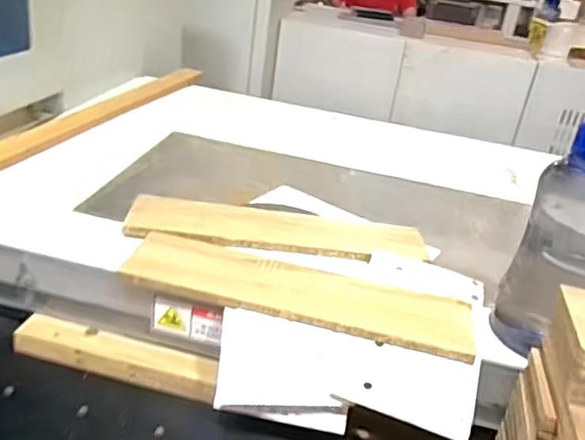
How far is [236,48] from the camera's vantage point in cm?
195.4

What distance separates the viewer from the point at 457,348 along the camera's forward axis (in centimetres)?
57.8

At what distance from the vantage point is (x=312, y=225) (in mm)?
727

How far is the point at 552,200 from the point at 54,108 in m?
0.795

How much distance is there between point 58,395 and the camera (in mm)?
606

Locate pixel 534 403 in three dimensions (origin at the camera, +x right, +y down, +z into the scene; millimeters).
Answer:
(207, 157, 508)

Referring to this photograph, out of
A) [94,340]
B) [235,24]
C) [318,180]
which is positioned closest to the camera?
[94,340]

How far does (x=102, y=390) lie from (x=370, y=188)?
508mm

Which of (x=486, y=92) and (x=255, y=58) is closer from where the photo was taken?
(x=255, y=58)

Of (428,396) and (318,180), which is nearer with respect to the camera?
(428,396)

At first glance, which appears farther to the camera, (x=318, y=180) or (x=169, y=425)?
(x=318, y=180)

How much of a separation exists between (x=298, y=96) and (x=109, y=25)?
1.119m

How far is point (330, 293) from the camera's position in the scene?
631mm

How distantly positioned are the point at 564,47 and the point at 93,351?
6.581 feet

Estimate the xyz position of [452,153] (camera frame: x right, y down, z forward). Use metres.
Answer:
(0.296, -0.123, 1.097)

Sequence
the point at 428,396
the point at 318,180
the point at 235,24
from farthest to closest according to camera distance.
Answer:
the point at 235,24 > the point at 318,180 > the point at 428,396

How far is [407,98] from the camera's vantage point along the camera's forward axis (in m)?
2.230

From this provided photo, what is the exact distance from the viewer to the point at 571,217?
0.534 meters

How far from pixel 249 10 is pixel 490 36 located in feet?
3.640

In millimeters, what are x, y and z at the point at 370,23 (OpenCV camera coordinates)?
(318, -802, 2423)

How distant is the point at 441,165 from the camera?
105.2cm

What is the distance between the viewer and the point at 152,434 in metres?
0.581

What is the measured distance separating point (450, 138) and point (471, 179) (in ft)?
0.611
